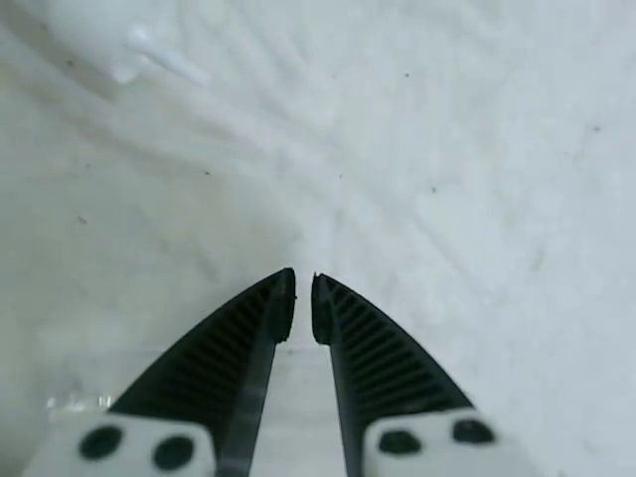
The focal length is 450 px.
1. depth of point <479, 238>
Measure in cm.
That's 17.5 cm.
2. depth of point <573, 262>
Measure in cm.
That's 18.5 cm.
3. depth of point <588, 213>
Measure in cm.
That's 18.5 cm.
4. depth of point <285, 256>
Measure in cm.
That's 16.1 cm.
